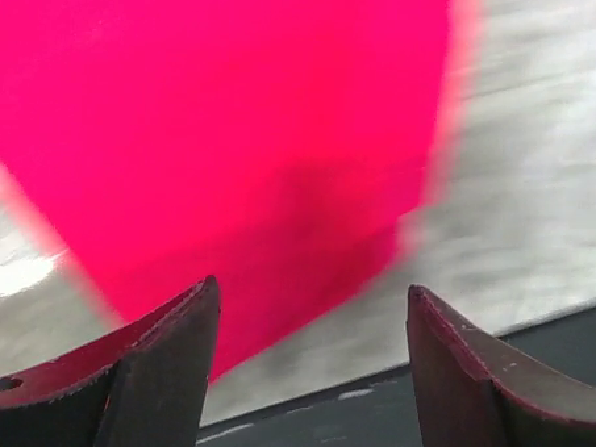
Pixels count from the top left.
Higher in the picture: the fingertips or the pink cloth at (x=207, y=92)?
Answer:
The pink cloth at (x=207, y=92).
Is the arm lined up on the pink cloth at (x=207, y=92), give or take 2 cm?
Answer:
Nope.
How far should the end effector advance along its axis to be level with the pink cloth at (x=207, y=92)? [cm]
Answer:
6.9 cm.
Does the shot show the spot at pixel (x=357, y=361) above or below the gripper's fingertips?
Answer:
Below.
